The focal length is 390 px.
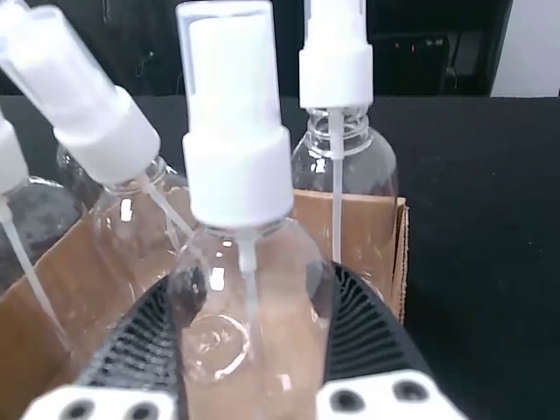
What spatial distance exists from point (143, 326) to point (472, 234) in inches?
7.50

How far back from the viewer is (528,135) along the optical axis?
0.290 m

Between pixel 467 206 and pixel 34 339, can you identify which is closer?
pixel 34 339

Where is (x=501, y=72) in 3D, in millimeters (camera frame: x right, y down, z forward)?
(665, -428, 1228)

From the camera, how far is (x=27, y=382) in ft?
0.564

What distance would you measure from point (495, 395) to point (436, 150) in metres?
0.176

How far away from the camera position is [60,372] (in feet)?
0.602

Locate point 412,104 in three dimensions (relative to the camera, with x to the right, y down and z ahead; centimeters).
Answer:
(10.8, -9.1, 34.0)

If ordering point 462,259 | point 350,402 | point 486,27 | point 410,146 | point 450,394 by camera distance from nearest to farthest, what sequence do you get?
point 350,402 < point 450,394 < point 462,259 < point 410,146 < point 486,27

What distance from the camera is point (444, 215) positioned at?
9.36 inches

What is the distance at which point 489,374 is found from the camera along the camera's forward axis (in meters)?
0.166

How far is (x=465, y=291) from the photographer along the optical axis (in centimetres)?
19.7

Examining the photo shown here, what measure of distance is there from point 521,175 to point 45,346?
286 millimetres

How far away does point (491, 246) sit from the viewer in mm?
217

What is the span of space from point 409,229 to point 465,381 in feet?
0.293

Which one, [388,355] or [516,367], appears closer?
[388,355]

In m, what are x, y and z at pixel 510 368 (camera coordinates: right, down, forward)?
(0.094, 0.067, 0.167)

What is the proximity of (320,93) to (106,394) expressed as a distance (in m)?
0.092

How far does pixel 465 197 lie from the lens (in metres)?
0.248

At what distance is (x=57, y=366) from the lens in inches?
7.22

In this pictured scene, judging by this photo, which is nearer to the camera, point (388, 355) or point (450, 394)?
point (388, 355)

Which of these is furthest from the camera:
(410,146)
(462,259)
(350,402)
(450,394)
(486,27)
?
(486,27)

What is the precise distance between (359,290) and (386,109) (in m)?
0.260
